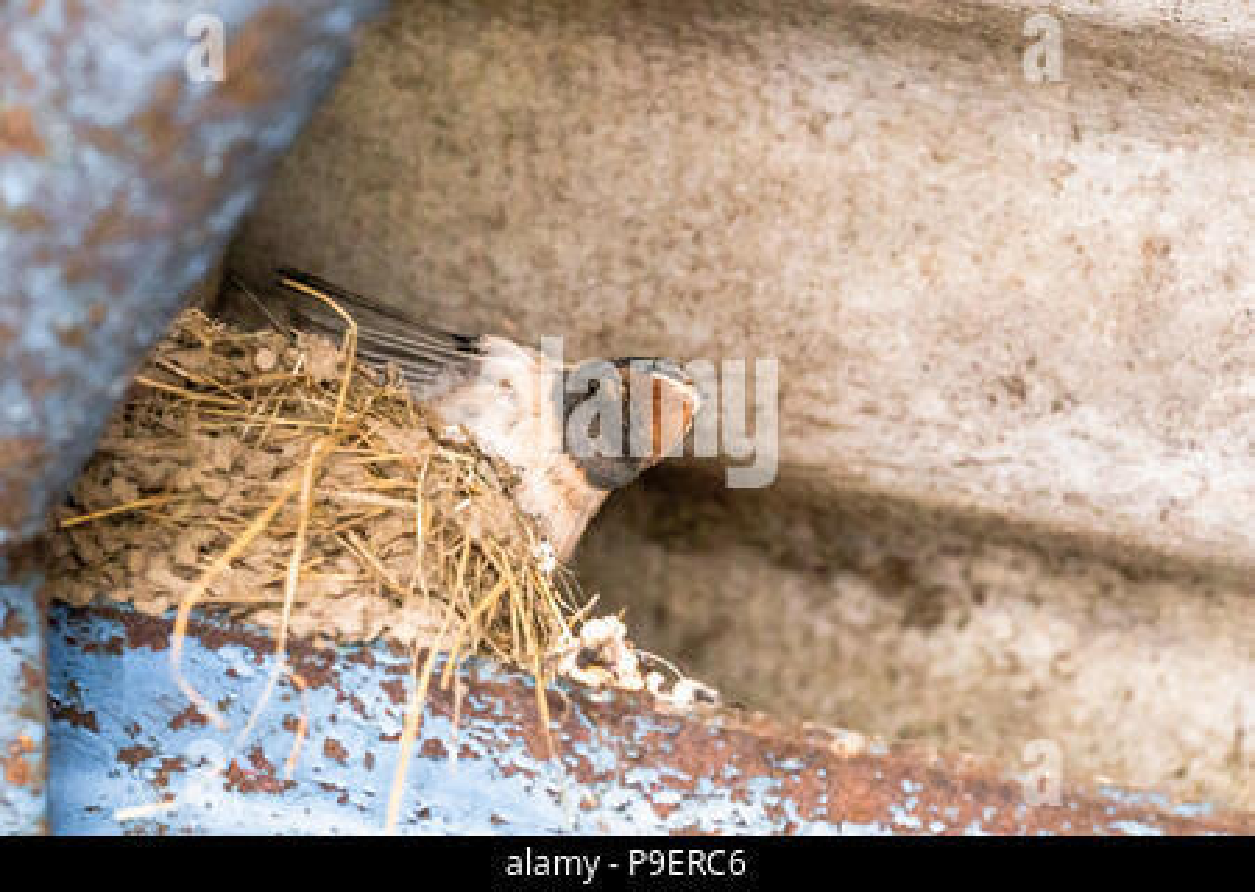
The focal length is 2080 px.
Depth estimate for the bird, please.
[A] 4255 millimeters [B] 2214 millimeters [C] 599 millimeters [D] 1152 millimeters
[C]
